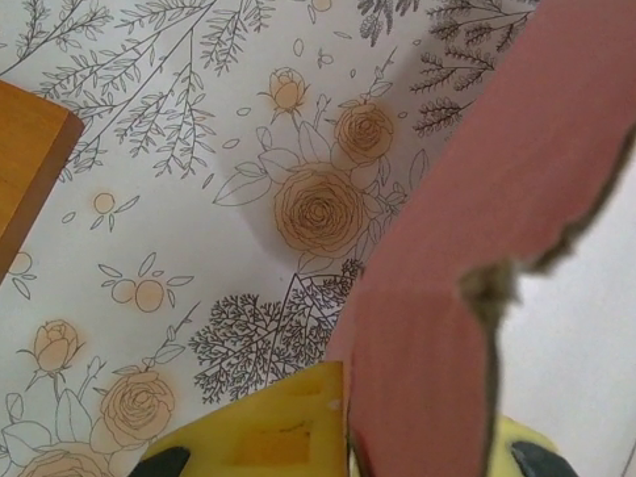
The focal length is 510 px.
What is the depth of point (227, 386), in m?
0.205
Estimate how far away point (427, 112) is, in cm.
23.9
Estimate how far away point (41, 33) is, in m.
0.217
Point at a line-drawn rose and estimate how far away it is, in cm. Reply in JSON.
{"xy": [319, 212], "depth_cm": 22.3}
